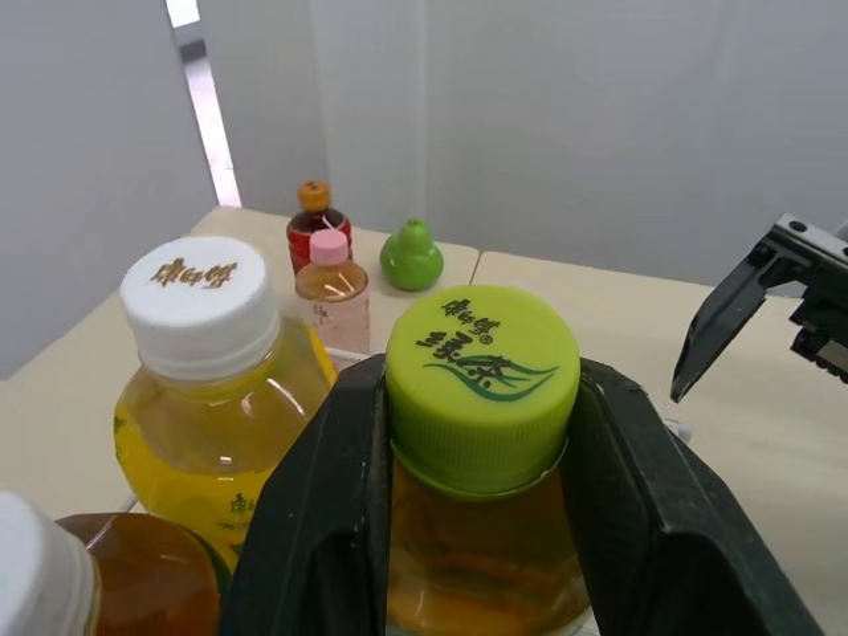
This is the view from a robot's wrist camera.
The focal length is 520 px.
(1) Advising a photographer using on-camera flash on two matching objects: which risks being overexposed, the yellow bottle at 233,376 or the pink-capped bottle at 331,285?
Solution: the yellow bottle
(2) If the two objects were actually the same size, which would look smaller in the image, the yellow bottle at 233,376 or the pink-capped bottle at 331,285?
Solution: the pink-capped bottle
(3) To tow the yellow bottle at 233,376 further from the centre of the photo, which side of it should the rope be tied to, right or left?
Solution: left
